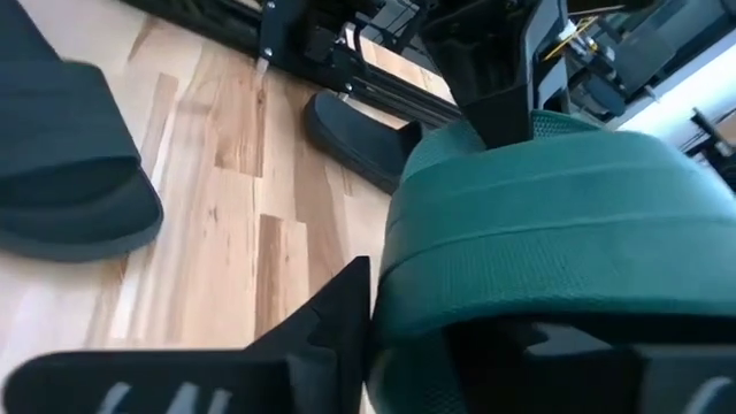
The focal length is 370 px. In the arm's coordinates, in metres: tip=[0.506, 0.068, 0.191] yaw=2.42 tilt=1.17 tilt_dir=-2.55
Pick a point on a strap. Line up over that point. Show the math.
Strap: at (552, 231)
Where the gripper would land: (411, 271)
Offset right in the image ≈ 0.005 m
Offset up in the image ≈ -0.012 m (measured in the arm's xy plane; from this camera angle, the point appears above the landing spot)
Image right, in the arm's axes = (cos(yaw), sin(yaw)) = (cos(2.42), sin(2.42)) = (-0.751, 0.661)
Image up, in the arm's axes = (-sin(yaw), cos(yaw)) = (-0.661, -0.751)
Move = offset right · image right + offset up · image up = 0.005 · (-0.751, 0.661) + (-0.012) · (-0.661, -0.751) = (0.004, 0.012) m
Goal = tip + move = (0.506, 0.068) + (0.004, 0.012) = (0.510, 0.080) m
Distance to move = √(0.004² + 0.012²) = 0.013 m
Lined up to begin with (within 0.02 m)? 0.013 < 0.02, so yes
